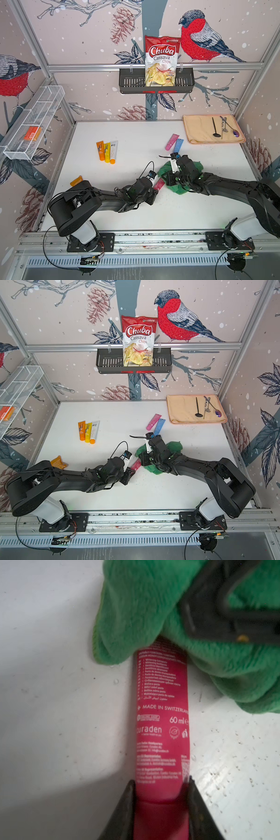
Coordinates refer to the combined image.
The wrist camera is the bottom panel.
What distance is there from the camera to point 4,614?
116mm

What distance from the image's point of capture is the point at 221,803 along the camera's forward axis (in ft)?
0.332

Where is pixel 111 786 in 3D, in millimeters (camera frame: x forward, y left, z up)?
(99, 17, -49)

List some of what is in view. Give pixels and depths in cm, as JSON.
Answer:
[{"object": "red toothpaste tube", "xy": [161, 705], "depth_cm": 9.2}, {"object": "bunched green cloth", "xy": [250, 669], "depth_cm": 5.6}]

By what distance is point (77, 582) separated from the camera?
0.130m

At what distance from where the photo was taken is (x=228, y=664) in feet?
0.193

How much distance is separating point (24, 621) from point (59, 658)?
3.5cm

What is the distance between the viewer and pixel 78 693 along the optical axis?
109 millimetres

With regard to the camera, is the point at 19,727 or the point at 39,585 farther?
the point at 39,585

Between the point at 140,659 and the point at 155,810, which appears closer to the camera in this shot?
the point at 155,810

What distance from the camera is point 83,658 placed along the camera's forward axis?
0.115 meters

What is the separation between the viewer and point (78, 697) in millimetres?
108

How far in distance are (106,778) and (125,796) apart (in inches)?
0.86

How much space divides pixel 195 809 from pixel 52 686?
0.105m

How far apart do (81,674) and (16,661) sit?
3.9 cm

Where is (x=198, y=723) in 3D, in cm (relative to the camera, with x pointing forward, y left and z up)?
(11.3, -4.4, -1.7)

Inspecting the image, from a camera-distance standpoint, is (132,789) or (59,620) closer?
(132,789)

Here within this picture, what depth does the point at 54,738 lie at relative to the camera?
0.332 ft
